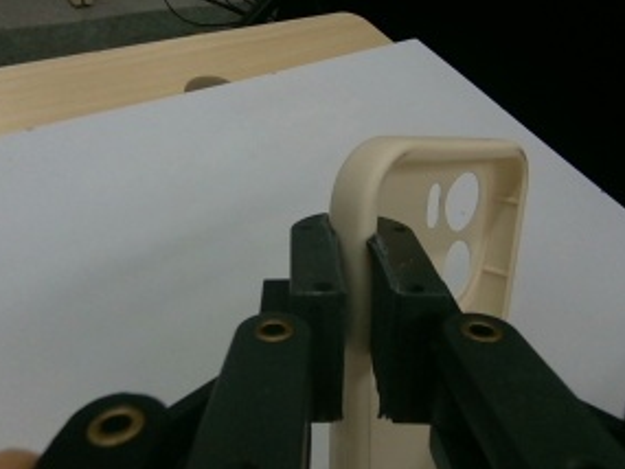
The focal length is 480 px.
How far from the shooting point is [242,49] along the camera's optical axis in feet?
1.524

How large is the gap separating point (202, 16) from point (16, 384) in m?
1.679

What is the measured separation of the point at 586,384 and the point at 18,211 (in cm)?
36.1

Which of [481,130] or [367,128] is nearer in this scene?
[367,128]

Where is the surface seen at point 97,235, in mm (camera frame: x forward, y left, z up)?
(276, 126, -1)

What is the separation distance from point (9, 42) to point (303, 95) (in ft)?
4.371

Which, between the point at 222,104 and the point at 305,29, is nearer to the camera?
the point at 222,104

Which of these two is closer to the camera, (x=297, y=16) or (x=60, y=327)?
(x=60, y=327)

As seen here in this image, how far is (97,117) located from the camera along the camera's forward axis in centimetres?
33.3

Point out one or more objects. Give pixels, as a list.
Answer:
- beige phone case (457, 213)

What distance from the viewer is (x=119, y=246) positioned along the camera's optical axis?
27.5cm

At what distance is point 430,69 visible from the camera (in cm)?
49.1

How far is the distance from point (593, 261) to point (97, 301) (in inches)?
13.91

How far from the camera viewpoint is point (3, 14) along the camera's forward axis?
140.6 cm

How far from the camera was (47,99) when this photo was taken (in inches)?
14.16

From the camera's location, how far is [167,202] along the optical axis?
30.3 cm

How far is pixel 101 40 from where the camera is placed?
56.79 inches

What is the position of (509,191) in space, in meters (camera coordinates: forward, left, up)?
(0.188, -0.078, 0.017)
